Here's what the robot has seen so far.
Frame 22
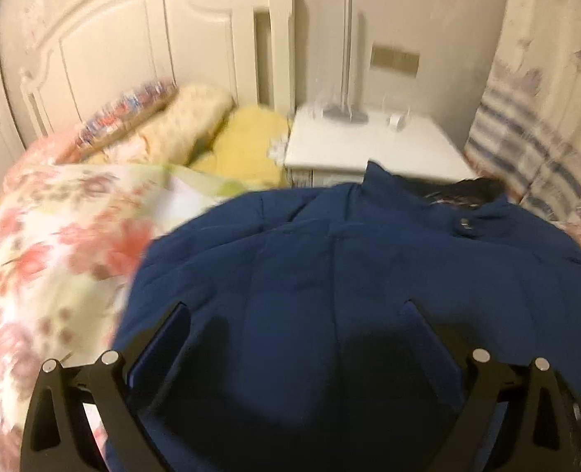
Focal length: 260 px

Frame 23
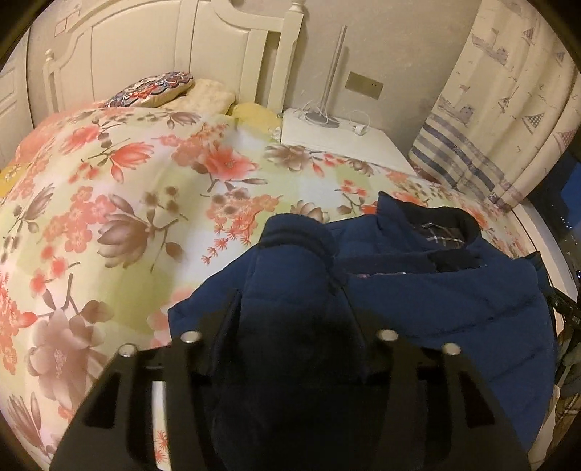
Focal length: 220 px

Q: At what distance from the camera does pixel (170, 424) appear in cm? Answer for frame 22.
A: 8.5 centimetres
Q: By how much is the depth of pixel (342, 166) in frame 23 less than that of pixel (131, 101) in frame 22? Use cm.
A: 22.1 centimetres
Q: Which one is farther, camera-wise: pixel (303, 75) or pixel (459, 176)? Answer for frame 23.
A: Pixel (303, 75)
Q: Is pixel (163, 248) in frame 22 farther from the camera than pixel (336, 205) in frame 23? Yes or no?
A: No
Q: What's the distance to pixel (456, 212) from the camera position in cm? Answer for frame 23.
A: 28.4 centimetres
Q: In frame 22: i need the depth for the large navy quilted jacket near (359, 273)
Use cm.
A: 15.2 centimetres
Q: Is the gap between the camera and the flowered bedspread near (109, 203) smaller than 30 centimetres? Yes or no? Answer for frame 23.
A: Yes
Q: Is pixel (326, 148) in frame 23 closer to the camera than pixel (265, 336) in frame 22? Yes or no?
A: No
